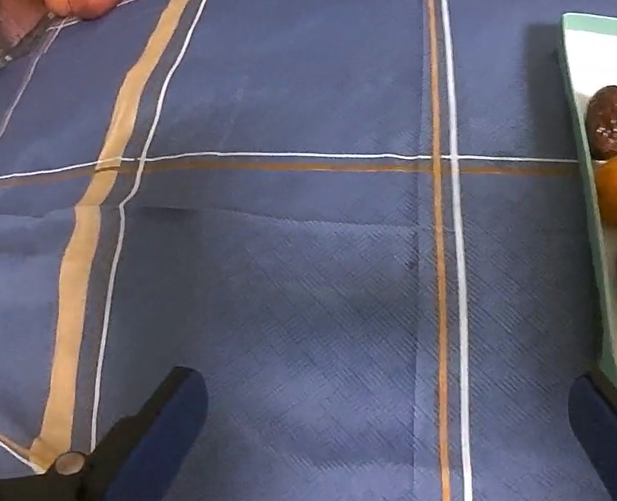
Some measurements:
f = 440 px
Q: The blue tablecloth near (307, 240) is how far from the camera in m? Answer in JSON.
A: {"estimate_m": 0.226}
Q: Point (458, 6): more than 0.6 m from the lens or not? Answer in JSON.
A: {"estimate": false}
Q: closer one? point (610, 38) / point (175, 52)
Answer in JSON.
A: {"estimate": "point (610, 38)"}
Q: Measure the straight-line distance from point (490, 405) to the blue tablecloth near (307, 240). In m, please. Answer in JSON.
A: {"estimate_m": 0.122}
